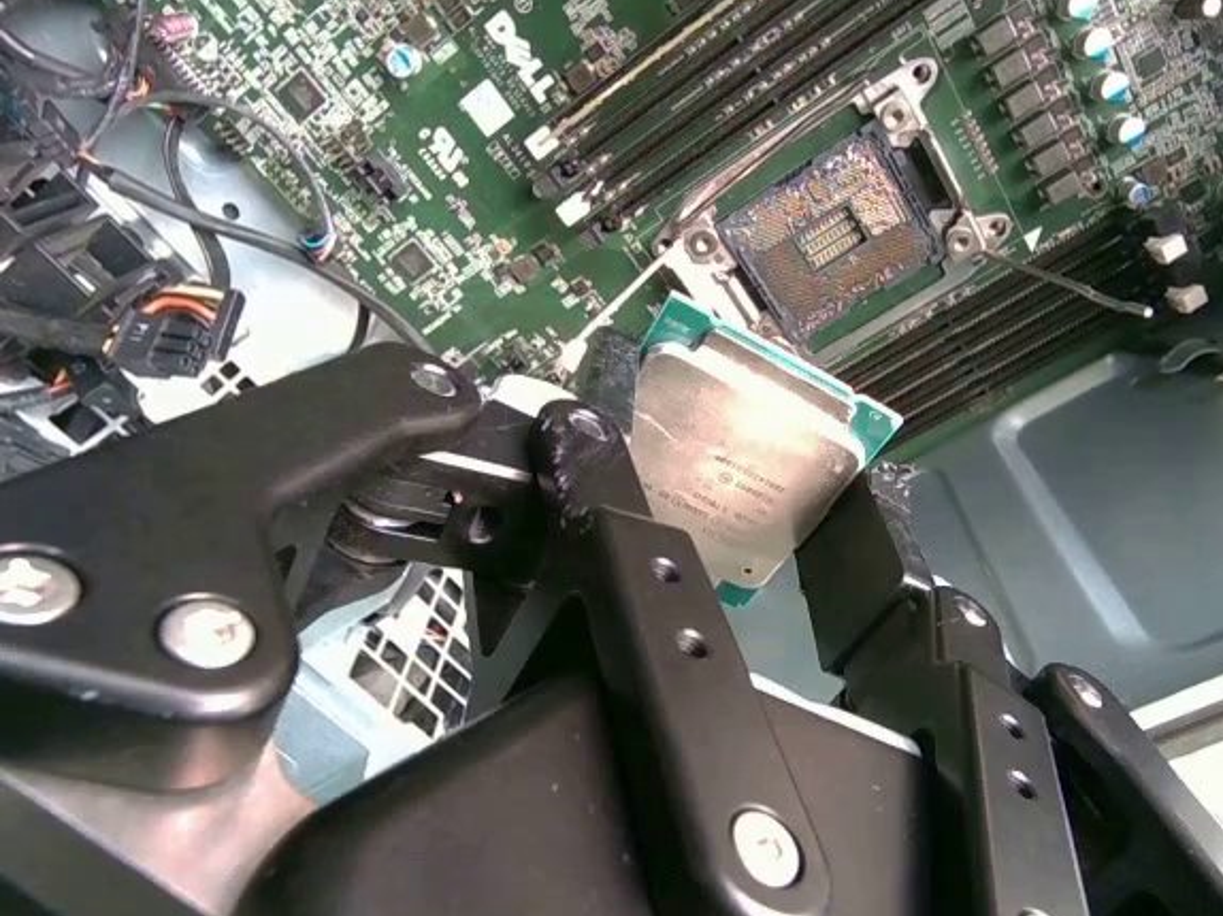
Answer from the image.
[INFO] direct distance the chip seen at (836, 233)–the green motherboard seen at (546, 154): 0.10 metres.
